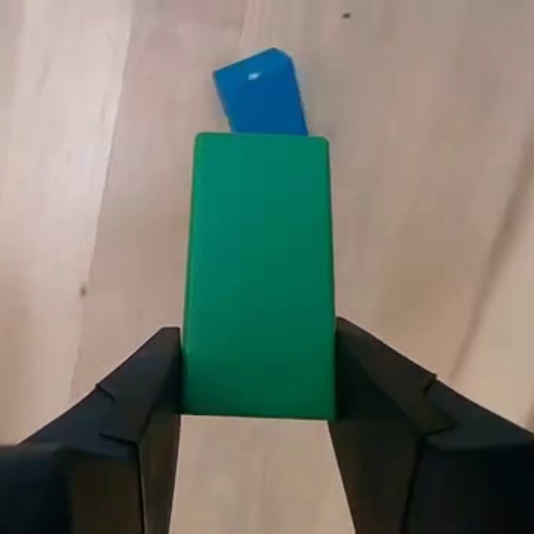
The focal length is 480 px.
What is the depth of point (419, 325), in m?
0.236
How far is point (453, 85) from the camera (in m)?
0.214
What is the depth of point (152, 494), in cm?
7.2
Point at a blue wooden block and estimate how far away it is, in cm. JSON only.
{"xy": [258, 91], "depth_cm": 19.6}
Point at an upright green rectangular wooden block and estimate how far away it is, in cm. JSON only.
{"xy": [258, 275], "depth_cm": 9.4}
